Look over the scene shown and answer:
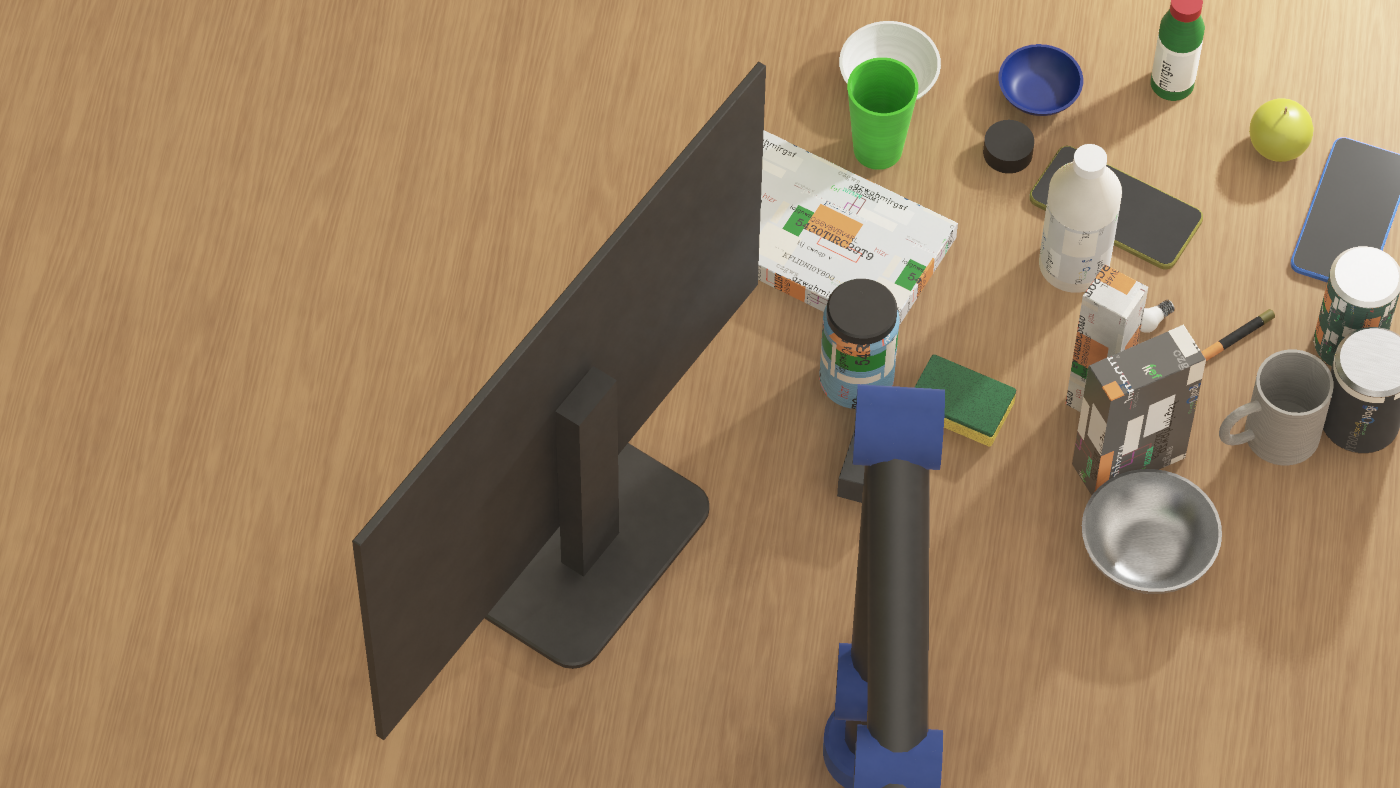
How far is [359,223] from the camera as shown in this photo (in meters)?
4.100

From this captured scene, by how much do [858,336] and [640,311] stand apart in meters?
0.251

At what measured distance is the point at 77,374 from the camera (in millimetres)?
4013

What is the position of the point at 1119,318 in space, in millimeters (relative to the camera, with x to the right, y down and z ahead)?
(372, -67, 3836)

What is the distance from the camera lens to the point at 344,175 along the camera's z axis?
13.543 ft

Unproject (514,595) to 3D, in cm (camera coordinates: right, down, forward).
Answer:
(-16.7, 18.1, 388.8)

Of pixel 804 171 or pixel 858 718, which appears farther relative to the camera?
pixel 804 171

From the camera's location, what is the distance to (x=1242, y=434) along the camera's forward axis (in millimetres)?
3961

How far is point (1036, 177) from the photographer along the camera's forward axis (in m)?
4.134

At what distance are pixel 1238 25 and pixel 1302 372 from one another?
43.5 cm

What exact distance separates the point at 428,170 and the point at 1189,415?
772 millimetres

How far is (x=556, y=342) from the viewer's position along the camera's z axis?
141.30 inches

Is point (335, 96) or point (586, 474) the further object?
point (335, 96)

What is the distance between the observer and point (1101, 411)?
383.8 cm

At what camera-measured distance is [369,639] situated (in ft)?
11.751

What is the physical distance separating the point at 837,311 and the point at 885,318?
44mm
